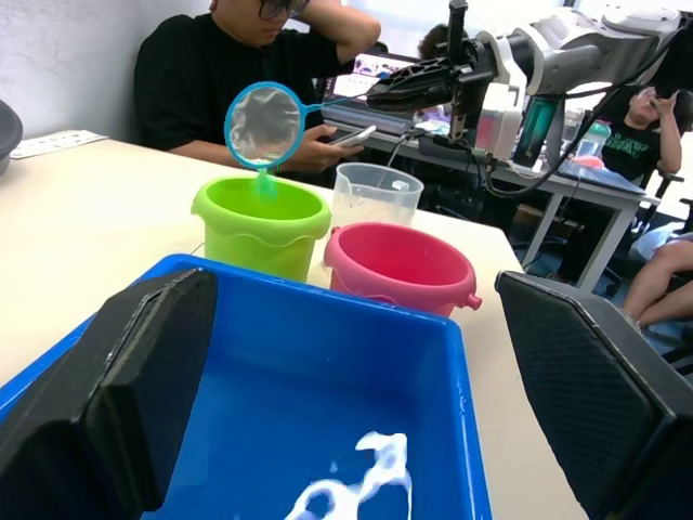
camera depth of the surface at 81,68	74.5 centimetres
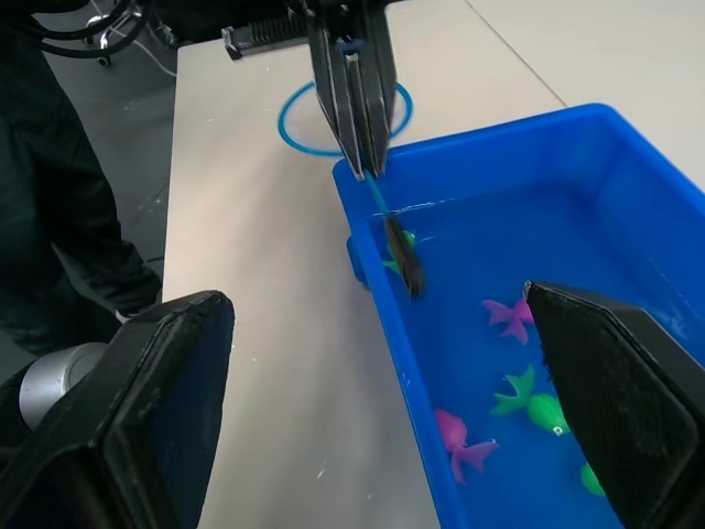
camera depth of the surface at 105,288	95.8 centimetres
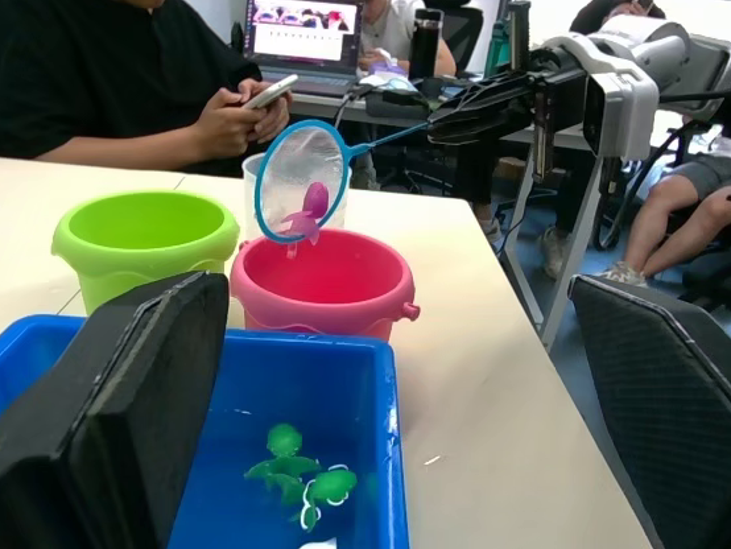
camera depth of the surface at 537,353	41.5 centimetres
